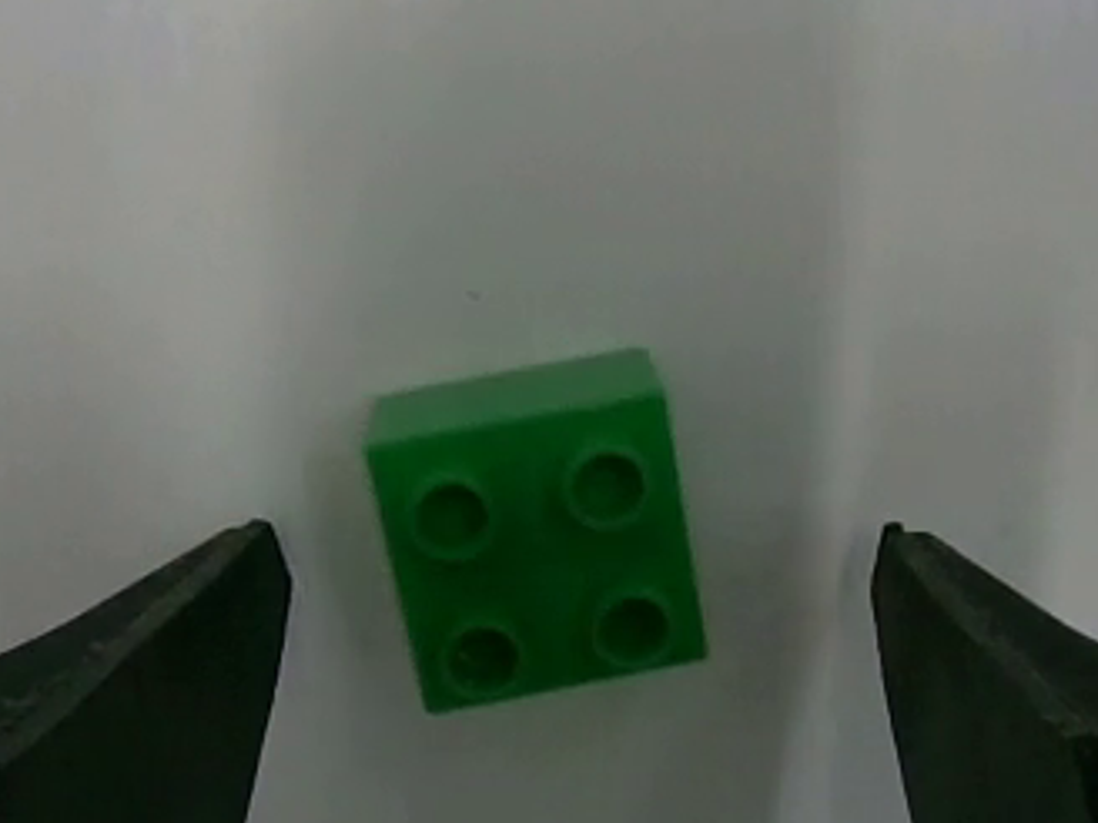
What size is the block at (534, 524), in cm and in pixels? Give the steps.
Physical size ≈ 3.5 cm
Opposite edges: (505, 371), (565, 687)
Size in the image = sqrt((565 - 505)^2 + (687 - 371)^2) = 322 px
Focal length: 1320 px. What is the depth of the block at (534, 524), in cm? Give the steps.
Depth = focal length * physical size / size in the image = 1320 * 3.5 / 322 = 14.3 cm
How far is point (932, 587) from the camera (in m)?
0.125
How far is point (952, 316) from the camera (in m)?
0.154
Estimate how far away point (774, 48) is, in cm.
14.3
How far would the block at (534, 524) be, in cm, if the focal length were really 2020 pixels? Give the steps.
Depth = focal length * physical size / size in the image = 2020 * 3.5 / 322 = 22.0 cm
